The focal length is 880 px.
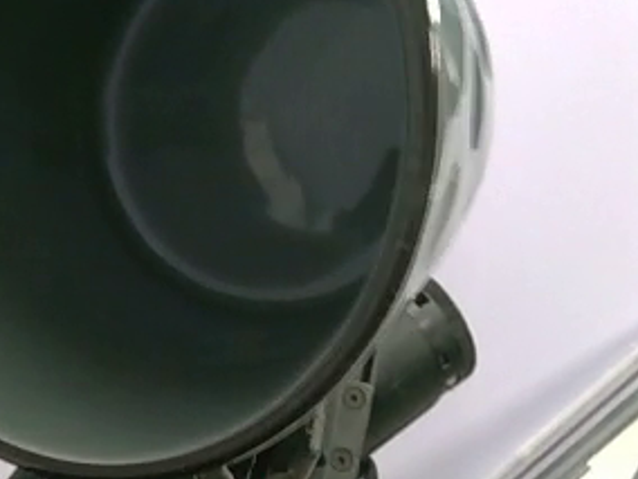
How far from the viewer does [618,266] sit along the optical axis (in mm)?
909

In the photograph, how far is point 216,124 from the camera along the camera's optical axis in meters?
0.161

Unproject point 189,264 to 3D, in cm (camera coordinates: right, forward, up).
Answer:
(-2.4, 16.3, -0.5)

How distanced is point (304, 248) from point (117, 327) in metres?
0.036

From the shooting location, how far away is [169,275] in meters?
0.162

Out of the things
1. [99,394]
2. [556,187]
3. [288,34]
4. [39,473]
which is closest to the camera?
[39,473]

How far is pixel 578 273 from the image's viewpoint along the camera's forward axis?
35.24 inches

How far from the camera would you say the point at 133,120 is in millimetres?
163

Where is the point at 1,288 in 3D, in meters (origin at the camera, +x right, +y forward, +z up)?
(-0.053, 0.142, -0.008)

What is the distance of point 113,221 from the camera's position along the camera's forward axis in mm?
163

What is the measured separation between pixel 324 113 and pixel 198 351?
0.045m

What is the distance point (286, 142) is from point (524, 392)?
79.7 cm

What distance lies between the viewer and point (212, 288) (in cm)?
16.2

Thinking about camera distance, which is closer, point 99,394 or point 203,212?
point 99,394

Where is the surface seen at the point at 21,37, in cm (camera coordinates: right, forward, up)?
(-5.2, 15.1, 3.5)

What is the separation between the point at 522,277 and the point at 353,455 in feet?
2.146

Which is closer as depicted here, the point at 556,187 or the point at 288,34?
the point at 288,34

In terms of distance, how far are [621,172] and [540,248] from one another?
0.330ft

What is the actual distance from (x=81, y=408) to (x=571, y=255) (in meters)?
0.809

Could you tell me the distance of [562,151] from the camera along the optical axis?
859 mm

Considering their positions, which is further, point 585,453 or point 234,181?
point 585,453

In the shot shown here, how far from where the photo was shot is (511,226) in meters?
0.860

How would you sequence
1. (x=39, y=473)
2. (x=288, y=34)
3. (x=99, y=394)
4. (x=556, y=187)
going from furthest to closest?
(x=556, y=187), (x=288, y=34), (x=99, y=394), (x=39, y=473)
